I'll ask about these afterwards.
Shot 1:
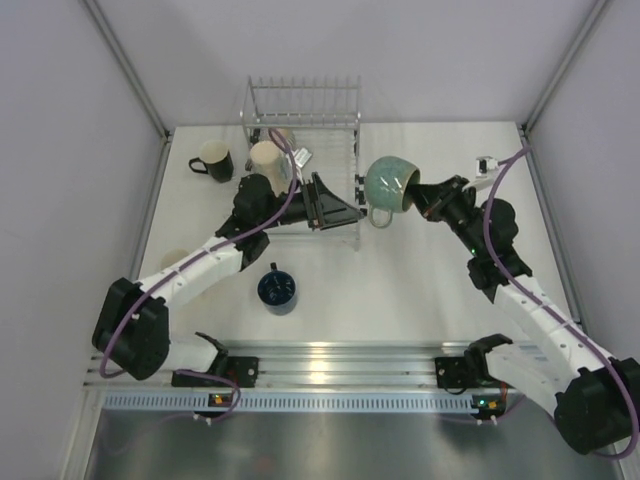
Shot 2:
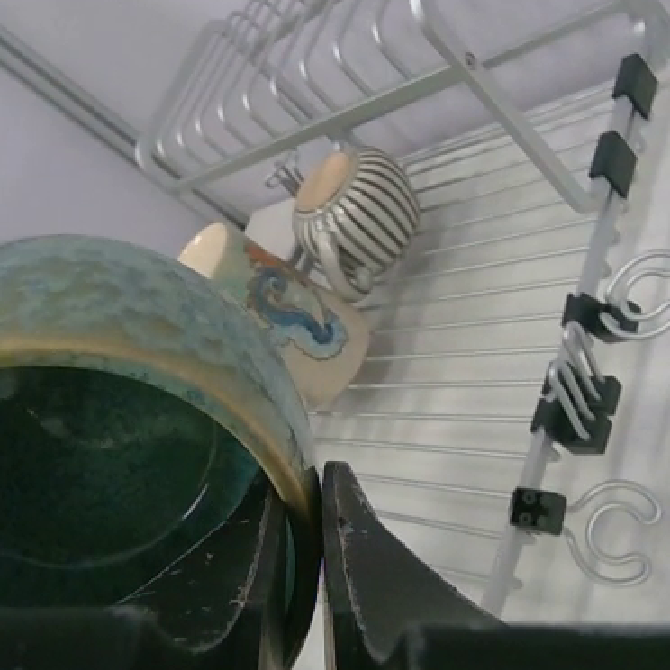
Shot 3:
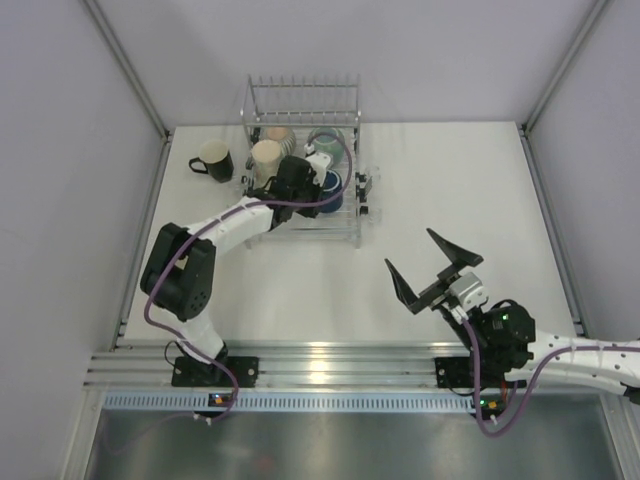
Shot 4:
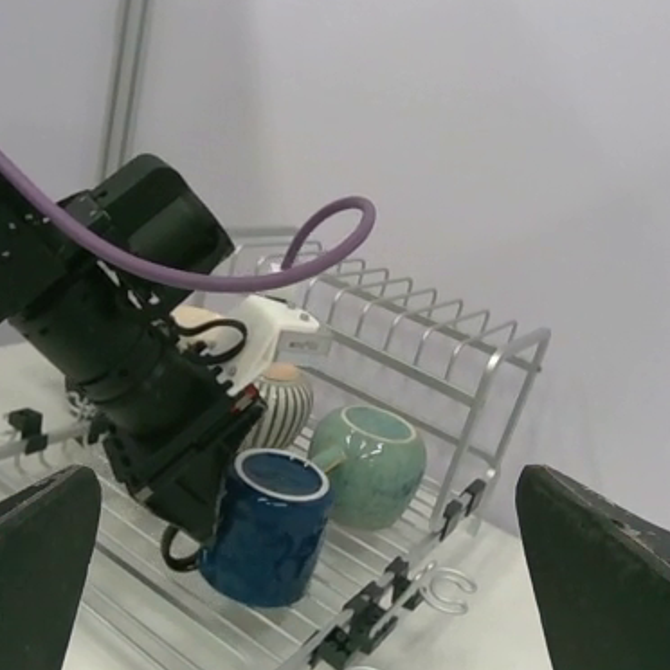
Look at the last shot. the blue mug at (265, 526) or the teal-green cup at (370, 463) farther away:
teal-green cup
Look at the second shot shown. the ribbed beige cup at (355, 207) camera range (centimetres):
53.8
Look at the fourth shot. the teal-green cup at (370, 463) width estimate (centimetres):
10.5
